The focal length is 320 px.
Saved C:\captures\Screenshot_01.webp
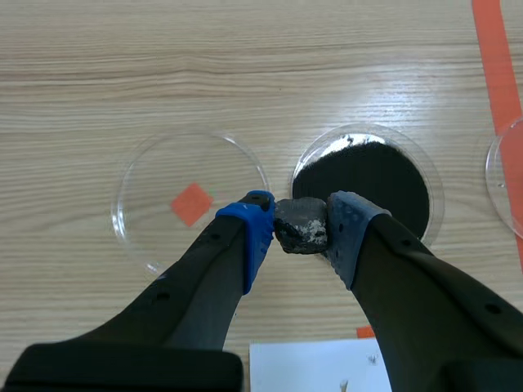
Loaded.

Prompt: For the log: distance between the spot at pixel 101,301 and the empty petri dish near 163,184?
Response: 7.5 centimeters

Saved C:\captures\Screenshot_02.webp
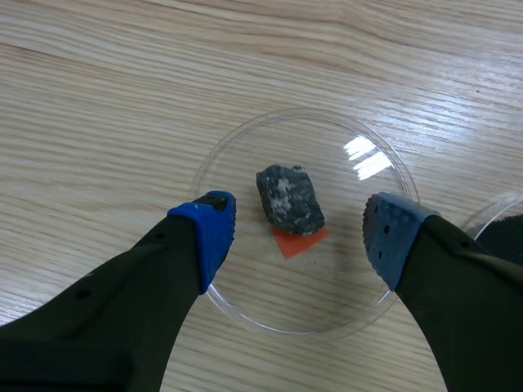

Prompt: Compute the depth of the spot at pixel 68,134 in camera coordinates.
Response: 14.0 centimeters

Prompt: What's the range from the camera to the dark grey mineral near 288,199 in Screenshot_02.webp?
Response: 11.9 centimeters

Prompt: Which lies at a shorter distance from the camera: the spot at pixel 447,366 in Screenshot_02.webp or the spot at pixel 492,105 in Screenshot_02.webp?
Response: the spot at pixel 447,366 in Screenshot_02.webp

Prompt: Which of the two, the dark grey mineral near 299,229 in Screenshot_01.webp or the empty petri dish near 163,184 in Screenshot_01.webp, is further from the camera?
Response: the empty petri dish

